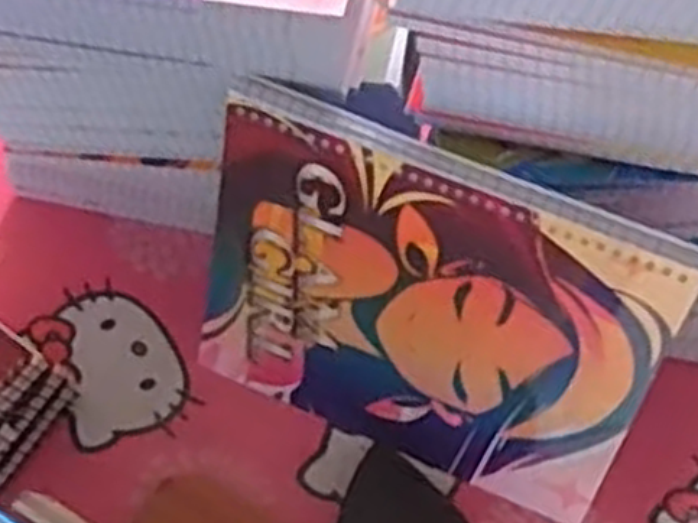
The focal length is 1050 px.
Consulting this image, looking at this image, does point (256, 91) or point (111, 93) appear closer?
point (256, 91)

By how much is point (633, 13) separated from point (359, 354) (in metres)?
0.187

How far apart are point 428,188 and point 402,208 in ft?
0.049

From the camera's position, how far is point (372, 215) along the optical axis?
433 mm

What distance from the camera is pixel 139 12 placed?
1.356 feet

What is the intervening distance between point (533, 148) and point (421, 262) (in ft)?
0.210

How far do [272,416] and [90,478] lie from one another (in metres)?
0.091

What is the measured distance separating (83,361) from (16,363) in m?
0.055

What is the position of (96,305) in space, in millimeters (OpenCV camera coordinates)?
(-129, 23, 531)

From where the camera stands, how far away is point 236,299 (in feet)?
1.595

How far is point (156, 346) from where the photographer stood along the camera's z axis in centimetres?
52.3

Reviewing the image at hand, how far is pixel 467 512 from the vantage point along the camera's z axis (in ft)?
1.544

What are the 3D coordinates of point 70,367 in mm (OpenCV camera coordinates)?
(-137, 53, 507)

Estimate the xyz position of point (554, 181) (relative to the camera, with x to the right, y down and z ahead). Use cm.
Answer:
(8.2, -3.1, 43.0)

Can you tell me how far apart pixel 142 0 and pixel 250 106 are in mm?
58

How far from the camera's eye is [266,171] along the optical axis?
444mm

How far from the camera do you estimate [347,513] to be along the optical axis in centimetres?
45.7

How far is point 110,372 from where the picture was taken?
1.683ft

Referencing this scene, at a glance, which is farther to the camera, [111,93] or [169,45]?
[111,93]

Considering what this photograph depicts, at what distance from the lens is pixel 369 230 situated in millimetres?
438
